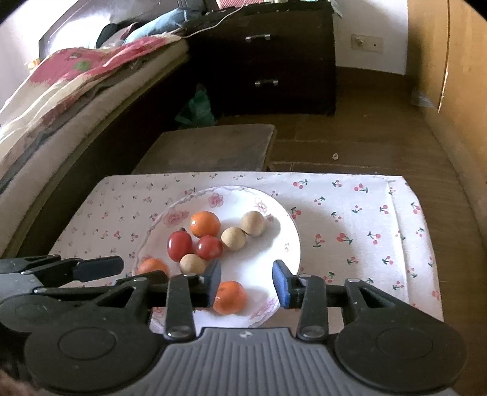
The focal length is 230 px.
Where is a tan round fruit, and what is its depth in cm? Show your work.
Pixel: (234, 238)
Opposite edges: (225, 229), (242, 247)
Size in pixels = sqrt((242 - 225)^2 + (247 - 229)^2) = 25 px
Real size ≈ 2.6 cm
Depth = focal length * real size / size in pixels = 230 * 2.6 / 25 = 23.9 cm
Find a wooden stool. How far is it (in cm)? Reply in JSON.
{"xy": [224, 147], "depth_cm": 41.4}
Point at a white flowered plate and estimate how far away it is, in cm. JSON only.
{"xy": [249, 266], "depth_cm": 23.9}
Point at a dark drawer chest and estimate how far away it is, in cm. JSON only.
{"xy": [269, 58], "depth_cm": 72.5}
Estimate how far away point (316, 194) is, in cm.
28.2
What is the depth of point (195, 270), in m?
0.228
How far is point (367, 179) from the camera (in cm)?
27.4
